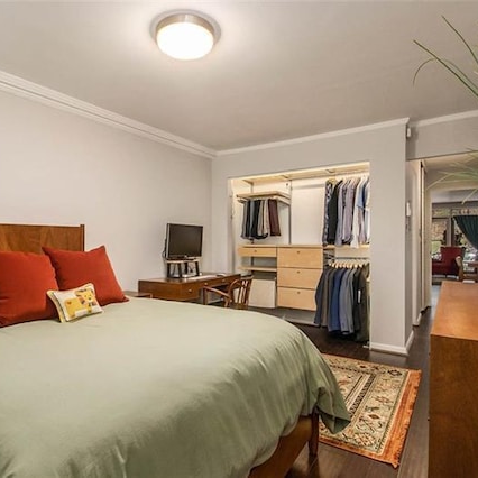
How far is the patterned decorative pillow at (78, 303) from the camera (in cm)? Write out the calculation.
Edge pixels: (49, 299), (93, 286)
True size ≈ 27.4 cm
Size in pixels = √((93 - 49)² + (299 - 286)²) = 46 px
Focal length ≈ 340 px
Depth = focal length · true size / size in pixels = 340 · 27.4 / 46 = 202.5 cm
